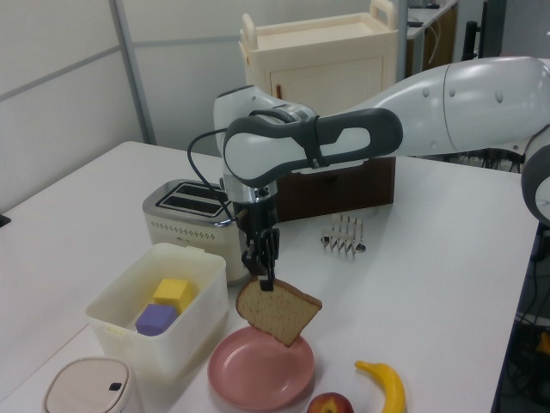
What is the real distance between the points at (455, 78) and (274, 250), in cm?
45.0
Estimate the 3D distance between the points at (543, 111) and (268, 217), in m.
0.446
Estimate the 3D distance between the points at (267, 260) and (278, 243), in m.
0.063
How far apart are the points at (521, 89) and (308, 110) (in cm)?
31.4
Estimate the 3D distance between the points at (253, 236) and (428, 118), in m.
0.370
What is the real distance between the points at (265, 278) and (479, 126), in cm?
46.5
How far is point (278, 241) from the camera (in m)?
0.967
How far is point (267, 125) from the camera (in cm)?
70.8
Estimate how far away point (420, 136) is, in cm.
63.8
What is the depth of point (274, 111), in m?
0.764
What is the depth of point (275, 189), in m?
0.876
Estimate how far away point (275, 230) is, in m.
0.969
